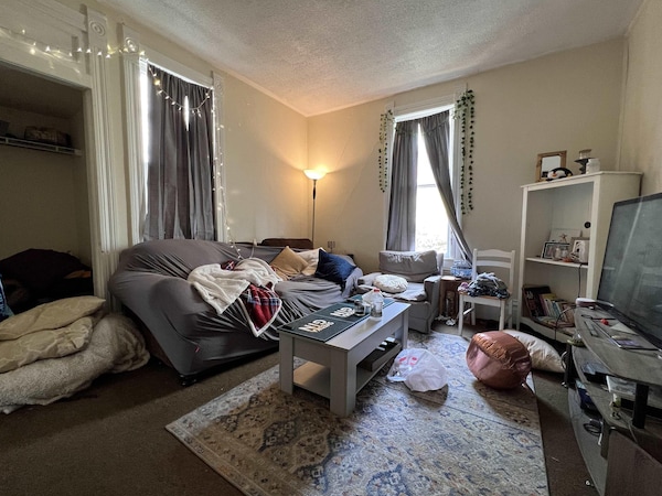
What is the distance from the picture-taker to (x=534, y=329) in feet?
8.77

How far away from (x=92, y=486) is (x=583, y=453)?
82.7 inches

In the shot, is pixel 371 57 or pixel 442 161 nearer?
pixel 371 57

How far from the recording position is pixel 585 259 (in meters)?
2.38

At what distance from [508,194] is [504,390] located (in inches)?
85.5

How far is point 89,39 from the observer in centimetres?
216

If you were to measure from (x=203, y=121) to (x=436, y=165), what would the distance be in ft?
9.19

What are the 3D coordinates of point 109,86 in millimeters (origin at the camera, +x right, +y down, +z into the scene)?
(-1903, -1391, 2317)

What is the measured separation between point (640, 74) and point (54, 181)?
5521mm

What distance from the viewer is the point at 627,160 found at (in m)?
2.43

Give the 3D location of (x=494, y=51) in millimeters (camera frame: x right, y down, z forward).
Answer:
(1657, -1995, 2789)

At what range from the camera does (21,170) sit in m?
2.70

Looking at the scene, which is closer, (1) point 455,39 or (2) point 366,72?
(1) point 455,39

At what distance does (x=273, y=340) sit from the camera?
2.26m

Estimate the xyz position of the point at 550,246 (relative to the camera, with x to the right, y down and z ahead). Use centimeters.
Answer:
(214, -2, 272)

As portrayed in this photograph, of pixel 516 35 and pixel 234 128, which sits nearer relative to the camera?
pixel 516 35

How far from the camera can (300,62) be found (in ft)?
9.76

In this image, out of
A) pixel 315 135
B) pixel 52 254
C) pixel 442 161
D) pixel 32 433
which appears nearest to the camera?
pixel 32 433

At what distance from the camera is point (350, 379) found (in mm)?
1569

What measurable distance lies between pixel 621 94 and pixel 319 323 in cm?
344

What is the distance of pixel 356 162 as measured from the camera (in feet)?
13.4

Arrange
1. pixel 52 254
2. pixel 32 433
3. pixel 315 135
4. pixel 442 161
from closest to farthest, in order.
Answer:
pixel 32 433 → pixel 52 254 → pixel 442 161 → pixel 315 135

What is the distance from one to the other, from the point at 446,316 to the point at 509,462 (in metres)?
1.95
